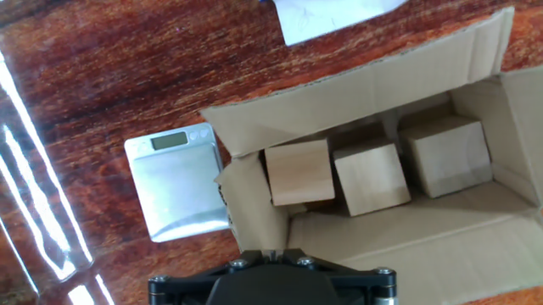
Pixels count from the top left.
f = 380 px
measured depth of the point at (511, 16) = 22.8 cm
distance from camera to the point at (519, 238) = 27.4 cm
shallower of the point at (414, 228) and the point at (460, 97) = the point at (414, 228)
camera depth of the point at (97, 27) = 43.7 cm
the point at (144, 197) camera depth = 44.9 cm
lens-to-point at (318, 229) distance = 38.1 cm
